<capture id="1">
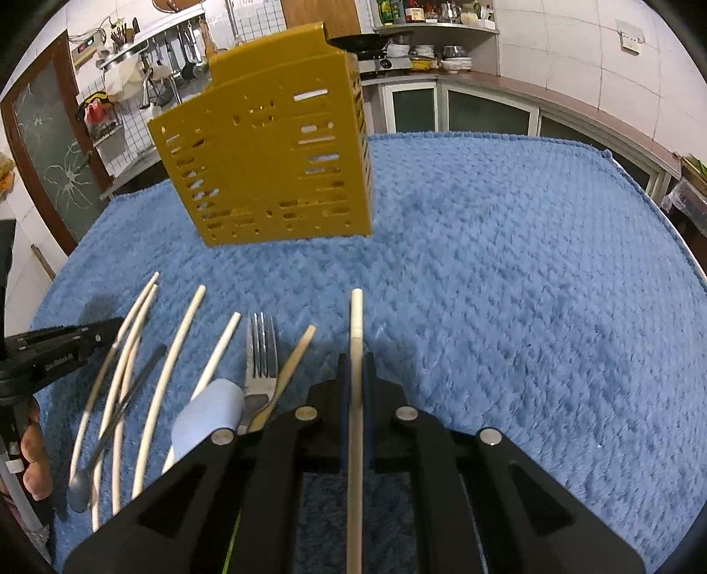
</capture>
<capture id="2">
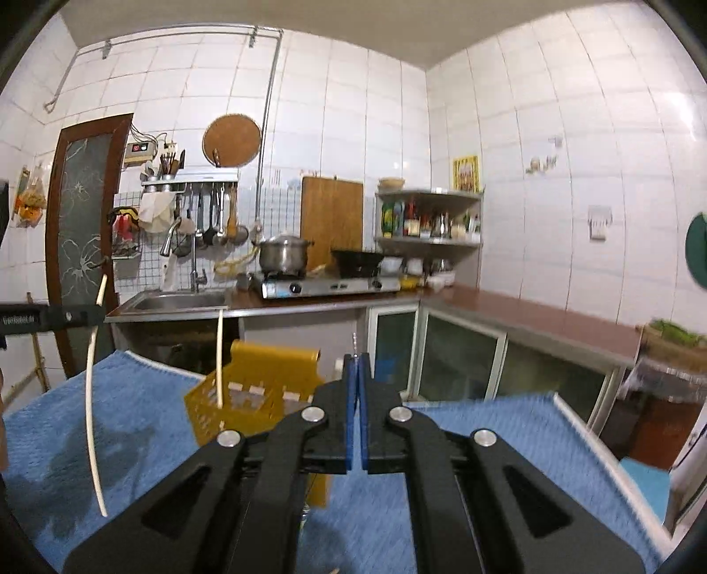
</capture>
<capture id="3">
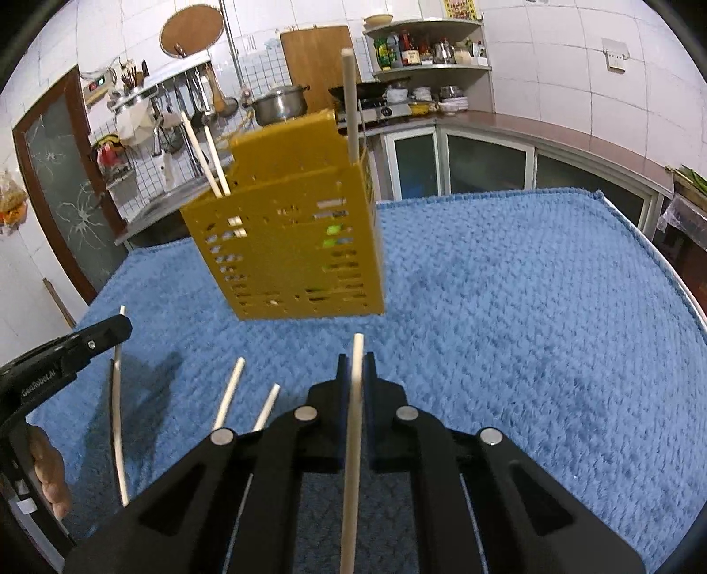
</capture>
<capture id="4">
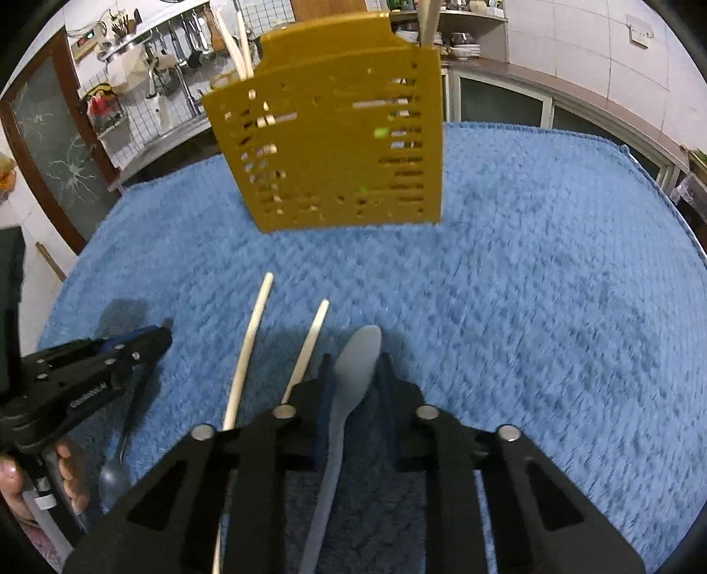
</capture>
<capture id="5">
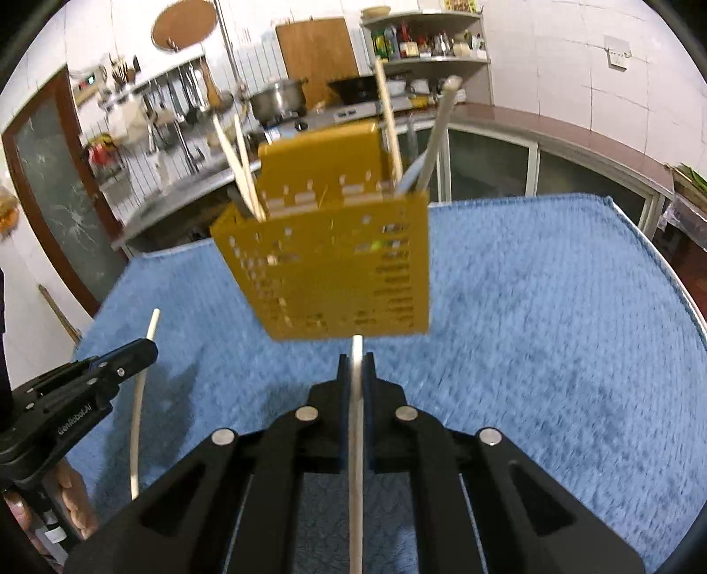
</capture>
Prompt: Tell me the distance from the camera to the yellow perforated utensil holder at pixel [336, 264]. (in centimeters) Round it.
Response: ~19 cm

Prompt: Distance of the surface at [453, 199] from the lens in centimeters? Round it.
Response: ~135 cm

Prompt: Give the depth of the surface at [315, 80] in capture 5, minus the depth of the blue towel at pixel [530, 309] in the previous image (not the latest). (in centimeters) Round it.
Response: 105 cm

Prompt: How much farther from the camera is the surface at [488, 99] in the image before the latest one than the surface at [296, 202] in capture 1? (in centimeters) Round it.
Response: 68 cm

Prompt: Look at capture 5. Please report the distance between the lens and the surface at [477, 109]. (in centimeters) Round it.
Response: ~109 cm

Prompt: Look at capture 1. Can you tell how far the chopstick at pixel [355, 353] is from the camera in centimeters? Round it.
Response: ~13 cm

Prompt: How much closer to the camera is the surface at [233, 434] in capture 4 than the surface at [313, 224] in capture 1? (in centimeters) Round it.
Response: 13 cm

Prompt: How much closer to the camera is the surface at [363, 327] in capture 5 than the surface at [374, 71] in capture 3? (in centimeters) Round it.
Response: 110 cm

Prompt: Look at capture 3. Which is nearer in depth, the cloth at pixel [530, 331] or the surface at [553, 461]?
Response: The surface at [553, 461]

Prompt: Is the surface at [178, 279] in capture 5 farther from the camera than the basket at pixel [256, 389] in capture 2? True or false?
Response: True

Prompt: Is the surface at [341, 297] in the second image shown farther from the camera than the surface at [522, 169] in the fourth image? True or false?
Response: True

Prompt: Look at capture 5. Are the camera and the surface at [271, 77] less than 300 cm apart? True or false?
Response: True

